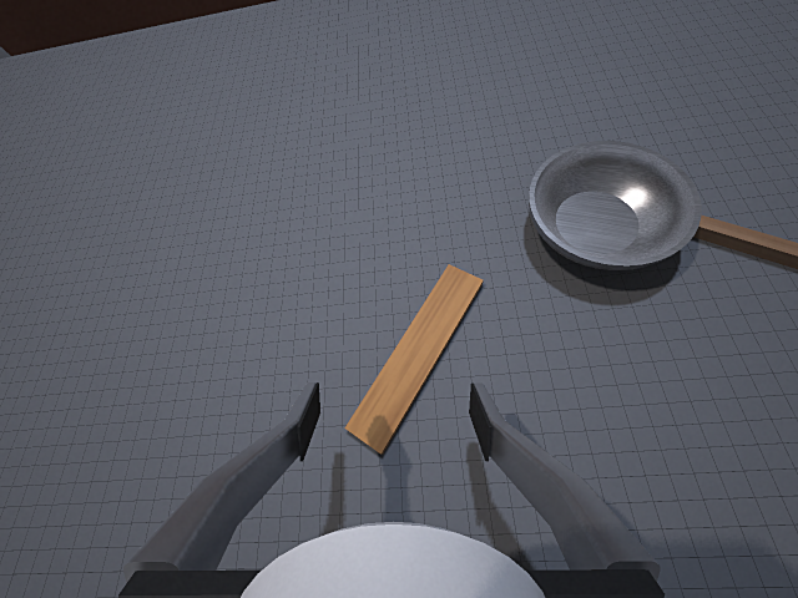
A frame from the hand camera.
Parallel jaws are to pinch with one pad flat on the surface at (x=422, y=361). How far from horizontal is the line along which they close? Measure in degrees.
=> 90 deg
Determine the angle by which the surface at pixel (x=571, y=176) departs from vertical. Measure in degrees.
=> 49 deg
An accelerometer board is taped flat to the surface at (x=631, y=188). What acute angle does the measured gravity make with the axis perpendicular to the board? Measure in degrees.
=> 36 deg
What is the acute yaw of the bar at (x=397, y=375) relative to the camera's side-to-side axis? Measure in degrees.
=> 58 deg
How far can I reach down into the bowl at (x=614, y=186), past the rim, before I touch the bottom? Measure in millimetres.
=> 25 millimetres
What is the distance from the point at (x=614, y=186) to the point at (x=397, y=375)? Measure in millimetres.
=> 206 millimetres
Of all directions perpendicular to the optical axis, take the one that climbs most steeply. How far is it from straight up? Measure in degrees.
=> 65 deg
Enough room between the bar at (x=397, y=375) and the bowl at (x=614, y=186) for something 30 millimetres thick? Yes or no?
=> Yes
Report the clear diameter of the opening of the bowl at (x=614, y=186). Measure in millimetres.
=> 93 millimetres
